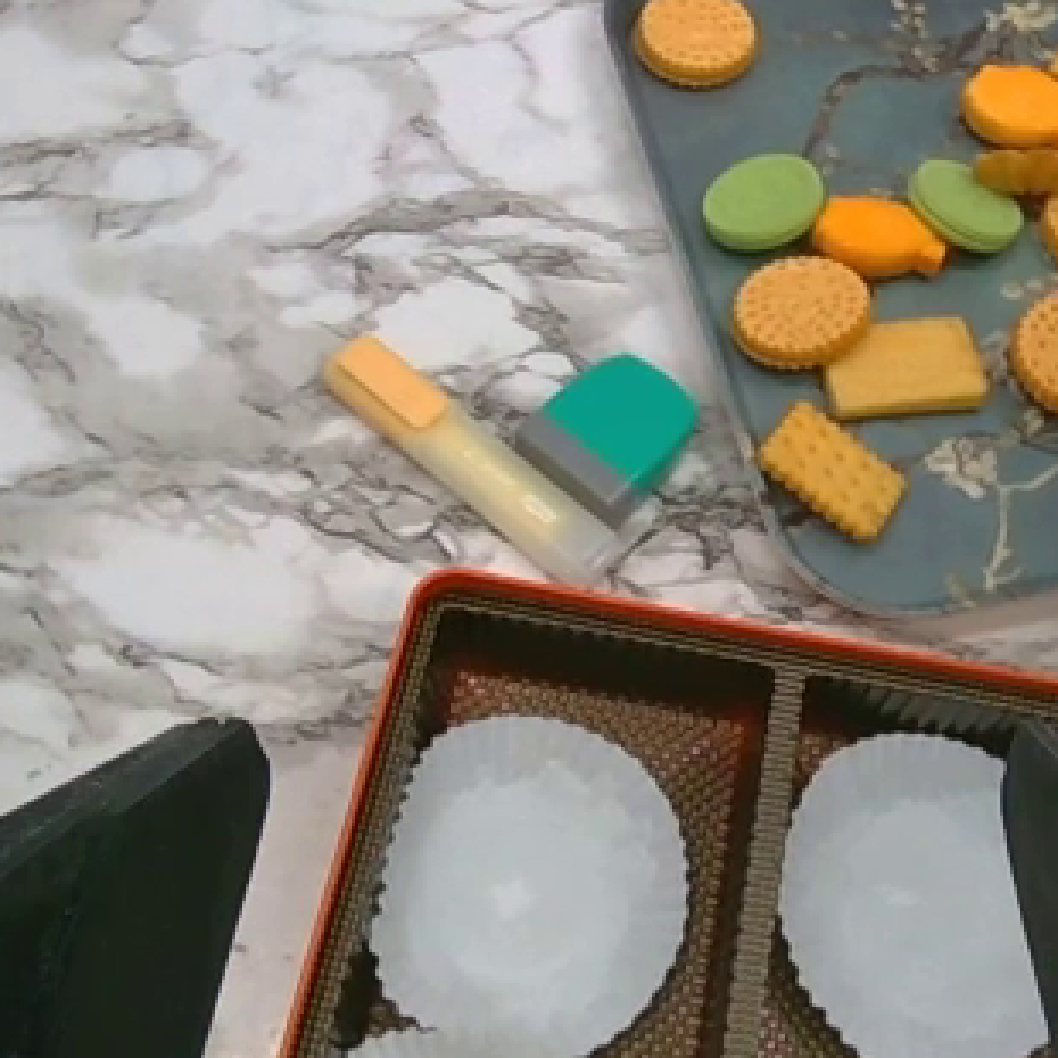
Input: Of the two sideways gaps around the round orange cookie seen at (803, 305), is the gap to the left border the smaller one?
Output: no
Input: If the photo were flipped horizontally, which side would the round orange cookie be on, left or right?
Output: left
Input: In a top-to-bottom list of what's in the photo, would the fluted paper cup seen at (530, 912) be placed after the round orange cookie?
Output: yes
